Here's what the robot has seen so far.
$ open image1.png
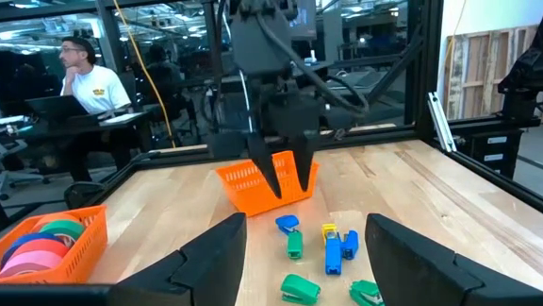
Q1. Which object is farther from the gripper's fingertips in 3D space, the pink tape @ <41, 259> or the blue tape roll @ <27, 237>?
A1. the blue tape roll

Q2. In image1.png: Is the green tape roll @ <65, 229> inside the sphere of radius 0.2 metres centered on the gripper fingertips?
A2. no

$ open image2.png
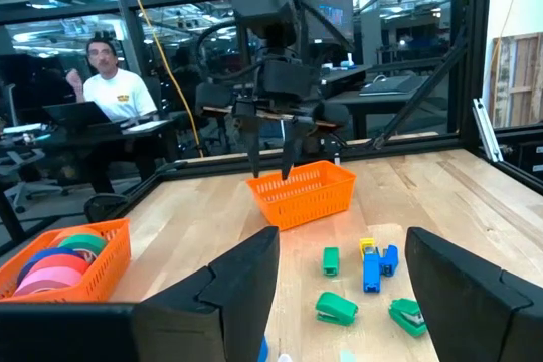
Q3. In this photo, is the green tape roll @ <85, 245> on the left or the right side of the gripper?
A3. left

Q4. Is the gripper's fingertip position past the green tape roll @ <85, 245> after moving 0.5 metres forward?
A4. yes

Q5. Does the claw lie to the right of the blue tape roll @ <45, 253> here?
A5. yes

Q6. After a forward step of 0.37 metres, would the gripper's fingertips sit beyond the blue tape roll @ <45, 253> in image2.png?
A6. yes

